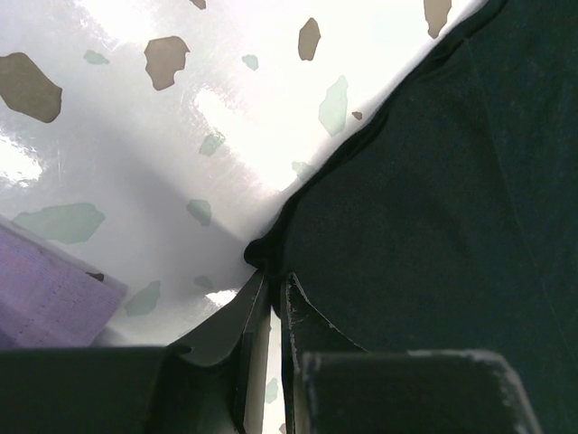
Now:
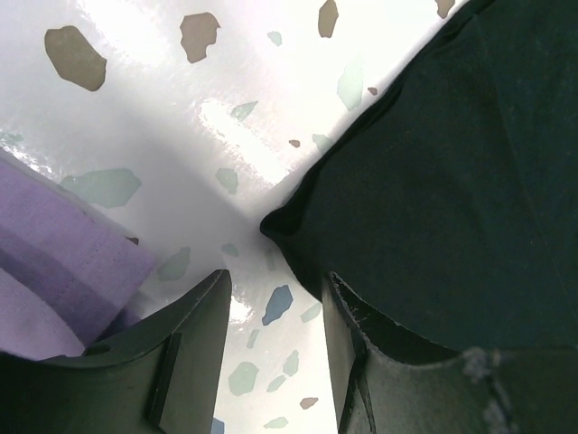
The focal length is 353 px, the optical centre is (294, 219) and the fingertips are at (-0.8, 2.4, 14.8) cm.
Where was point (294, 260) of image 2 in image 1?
[273, 292]
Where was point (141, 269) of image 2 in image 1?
[105, 309]
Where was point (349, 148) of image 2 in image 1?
[330, 179]
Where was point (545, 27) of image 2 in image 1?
[542, 48]
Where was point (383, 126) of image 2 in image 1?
[368, 153]
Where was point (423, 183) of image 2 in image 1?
[409, 212]
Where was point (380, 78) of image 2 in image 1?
[366, 101]
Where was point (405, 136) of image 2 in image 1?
[390, 165]
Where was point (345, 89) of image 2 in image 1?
[327, 114]
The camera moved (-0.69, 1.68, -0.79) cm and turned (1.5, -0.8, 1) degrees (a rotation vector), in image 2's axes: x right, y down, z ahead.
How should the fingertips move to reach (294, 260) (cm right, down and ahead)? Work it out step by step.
Same point in image 1: (273, 292)
Lens distortion: small
With the camera's turn undone = (273, 292) rotated by (-1.5, 0.8, -1) degrees = (279, 302)
Parallax in y = 302 - 260 = 42 px
Pixels from centre = 302 - 219 = 83 px
Depth = (focal length × move down - pixels from centre × move ahead) / parallax = (353 × 1.68 - 83 × (-0.79)) / 42 = (593.04 - (-65.57)) / 42 = 658.61 / 42 = 15.7 cm
Right of the camera = (x - centre x) × depth / focal length = (294 - 294) × 15.7 / 353 = 0.0 cm
Down from the camera = (y - centre y) × depth / focal length = (260 - 219) × 15.7 / 353 = 1.8 cm
From the fingertips = (right, down, depth) - fingertips = (0.0, 1.8, 15.7) - (-0.8, 2.4, 14.8) = (0.8, -0.6, 0.9) cm
Between the fingers? maybe
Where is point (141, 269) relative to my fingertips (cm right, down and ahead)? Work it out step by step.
Same point in image 1: (105, 309)
Lens distortion: small
With the camera's turn undone = (105, 309) rotated by (-1.5, 0.8, -1) degrees = (112, 321)
Parallax in y = 321 - 269 = 52 px
Pixels from centre = 321 - 219 = 102 px
Depth = (focal length × move down - pixels from centre × move ahead) / parallax = (353 × 1.68 - 102 × (-0.79)) / 52 = (593.04 - (-80.58)) / 52 = 673.62 / 52 = 13.0 cm
Right of the camera = (x - centre x) × depth / focal length = (141 - 294) × 13.0 / 353 = -5.6 cm
Down from the camera = (y - centre y) × depth / focal length = (269 - 219) × 13.0 / 353 = 1.8 cm
From the fingertips = (right, down, depth) - fingertips = (-5.6, 1.8, 13.0) - (-0.8, 2.4, 14.8) = (-4.8, -0.6, -1.8) cm
Between the fingers? maybe
